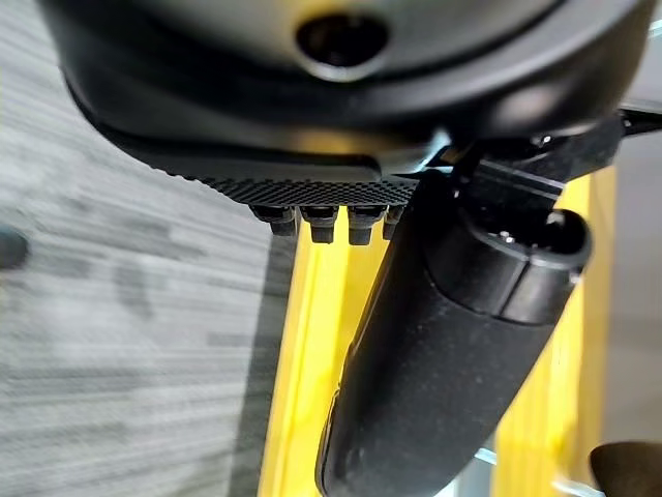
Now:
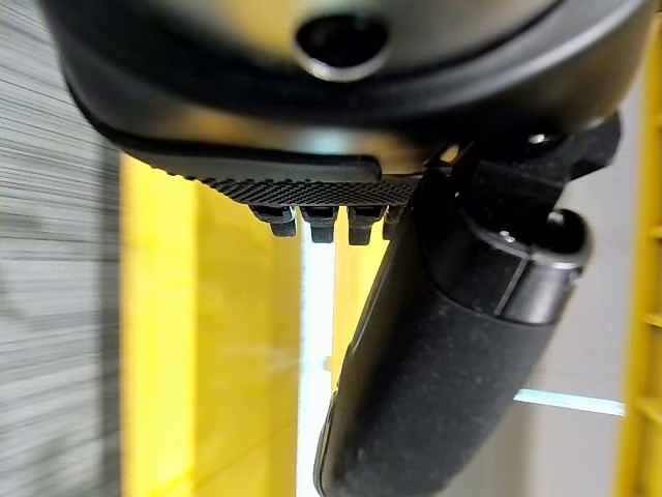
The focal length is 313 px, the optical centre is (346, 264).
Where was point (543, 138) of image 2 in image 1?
on the gripper
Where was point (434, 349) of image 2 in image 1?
on the gripper
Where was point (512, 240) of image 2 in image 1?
on the gripper
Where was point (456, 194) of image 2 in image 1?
on the gripper
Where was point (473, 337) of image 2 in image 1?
on the gripper
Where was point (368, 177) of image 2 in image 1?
on the gripper
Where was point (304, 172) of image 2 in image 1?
on the gripper
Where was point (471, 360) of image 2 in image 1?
on the gripper
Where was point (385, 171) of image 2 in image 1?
on the gripper
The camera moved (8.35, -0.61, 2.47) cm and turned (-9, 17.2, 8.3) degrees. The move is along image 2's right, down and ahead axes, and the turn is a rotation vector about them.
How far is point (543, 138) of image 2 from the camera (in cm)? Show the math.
Match in image 1: it moves with the camera, so can't triangulate
Estimated depth ≈ 5.3 cm
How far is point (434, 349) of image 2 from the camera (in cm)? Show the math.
Match in image 1: it moves with the camera, so can't triangulate
Estimated depth ≈ 6.6 cm
